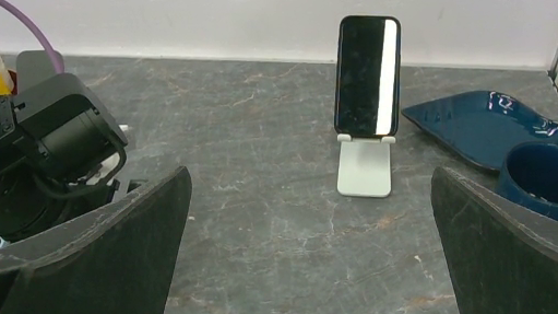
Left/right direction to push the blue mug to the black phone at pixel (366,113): left.
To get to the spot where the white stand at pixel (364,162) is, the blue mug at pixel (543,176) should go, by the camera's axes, 194 mm to the left, 8 mm up and 80 mm forward.
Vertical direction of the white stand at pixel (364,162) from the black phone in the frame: down
